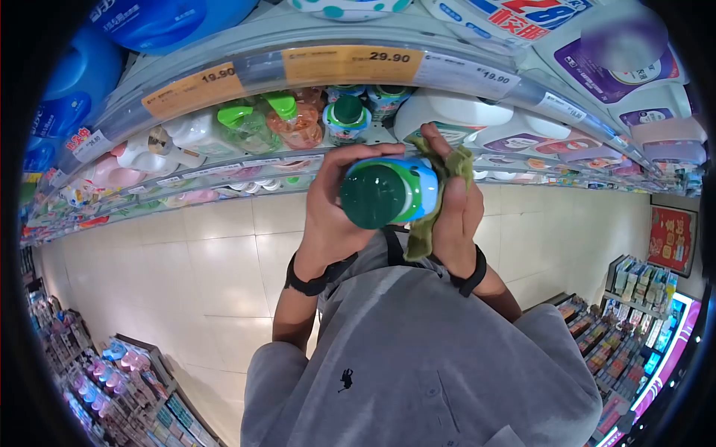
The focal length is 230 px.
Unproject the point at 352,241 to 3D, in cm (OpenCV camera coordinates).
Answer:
(-1.6, 1.4, 21.8)

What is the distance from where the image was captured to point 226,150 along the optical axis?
38.1 centimetres

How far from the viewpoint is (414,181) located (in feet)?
0.541

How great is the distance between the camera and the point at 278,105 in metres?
0.264

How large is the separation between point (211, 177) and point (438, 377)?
0.991 metres

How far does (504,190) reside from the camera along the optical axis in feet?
5.539

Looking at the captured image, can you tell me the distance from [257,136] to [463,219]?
1.188 ft

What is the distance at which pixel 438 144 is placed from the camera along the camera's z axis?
197 mm

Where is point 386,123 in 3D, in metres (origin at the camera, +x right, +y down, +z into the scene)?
(0.040, -0.234, 0.481)

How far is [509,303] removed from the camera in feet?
1.031

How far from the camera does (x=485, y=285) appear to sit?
0.305 m

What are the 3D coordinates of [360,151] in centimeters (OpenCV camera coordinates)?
(-0.7, -6.2, 18.2)

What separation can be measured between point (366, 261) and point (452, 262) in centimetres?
20.5

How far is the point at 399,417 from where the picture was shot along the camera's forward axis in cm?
15.8

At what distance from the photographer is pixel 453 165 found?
0.192 meters

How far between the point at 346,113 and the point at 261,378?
0.402 metres
